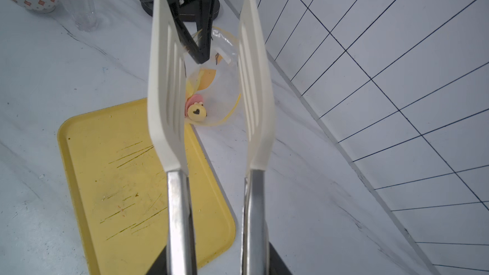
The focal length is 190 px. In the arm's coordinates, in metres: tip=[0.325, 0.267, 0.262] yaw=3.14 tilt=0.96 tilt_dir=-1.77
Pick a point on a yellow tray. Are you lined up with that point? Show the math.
Yellow tray: pixel (115, 173)
Where the gripper would land if lowered straight down: (219, 251)
Offset right in the image ≈ -0.117 m
Offset up in the image ≈ 0.105 m
Image right, in the arm's axes = (cos(yaw), sin(yaw)) = (cos(3.14), sin(3.14)) = (-1.000, 0.002)
Image up, in the arm's axes = (-sin(yaw), cos(yaw)) = (-0.002, -1.000)
Move = offset right · image right + offset up · image up = -0.117 · (-1.000, 0.002) + 0.105 · (-0.002, -1.000) = (0.117, -0.105) m
Goal = tip + move = (0.325, 0.267) + (0.117, -0.105) = (0.442, 0.162) m
Distance to move = √(0.117² + (-0.105)²) = 0.157 m
Lined up (within 0.02 m)? 0.157 ≥ 0.02, so no
